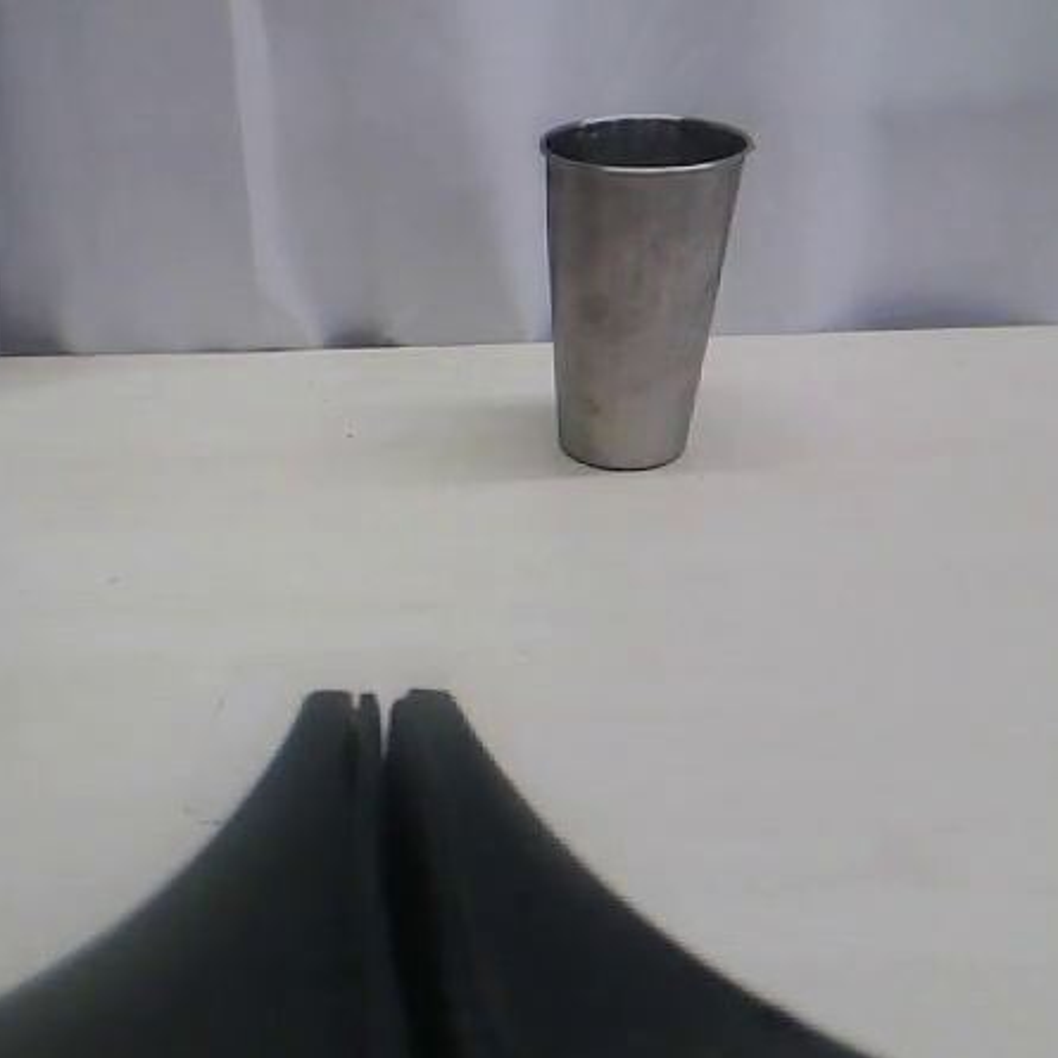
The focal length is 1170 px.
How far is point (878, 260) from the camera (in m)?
0.66
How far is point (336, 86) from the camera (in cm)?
61.2
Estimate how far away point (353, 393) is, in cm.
64.2
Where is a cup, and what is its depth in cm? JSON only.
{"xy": [640, 284], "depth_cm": 49.5}
